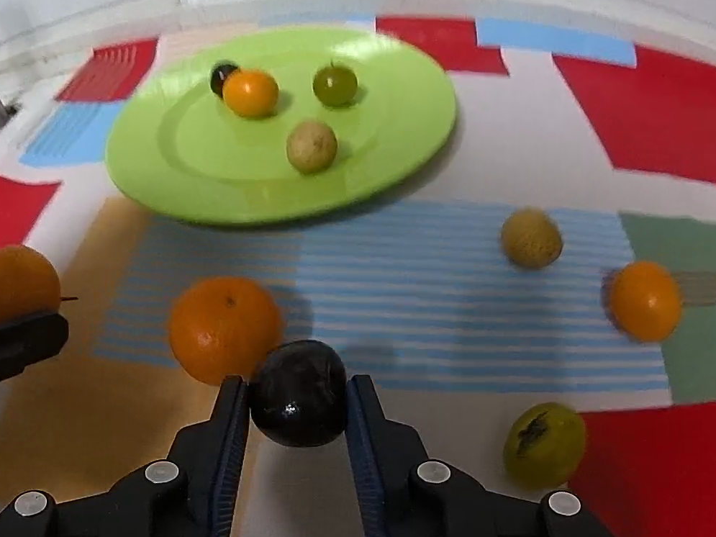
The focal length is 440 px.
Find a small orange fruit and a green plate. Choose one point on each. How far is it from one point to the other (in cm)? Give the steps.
Small orange fruit: at (227, 321), depth ≈ 14.7 cm
Green plate: at (195, 162), depth ≈ 25.0 cm
Gap in the image plane ≈ 8.8 cm
Depth gap = 25.0 - 14.7 = 10.3 cm
Total distance = √(gap in the image plane² + depth gap²) = √(8.8² + 10.3²) = 13.5 cm
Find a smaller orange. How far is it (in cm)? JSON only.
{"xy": [642, 291], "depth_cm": 13.6}
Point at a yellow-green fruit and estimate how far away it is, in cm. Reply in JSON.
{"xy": [531, 237], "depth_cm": 16.5}
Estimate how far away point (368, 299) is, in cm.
18.1
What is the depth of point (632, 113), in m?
0.242
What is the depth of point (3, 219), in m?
0.256
